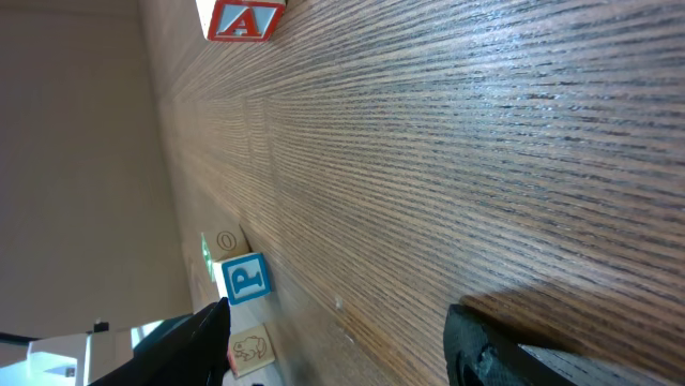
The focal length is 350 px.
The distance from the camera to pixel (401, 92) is 9.6cm.
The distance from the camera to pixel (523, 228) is 7.3cm.
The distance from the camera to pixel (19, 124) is 59.1cm.
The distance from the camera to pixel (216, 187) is 32.7cm.
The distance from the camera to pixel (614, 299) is 6.1cm.
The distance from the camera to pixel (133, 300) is 71.8cm.
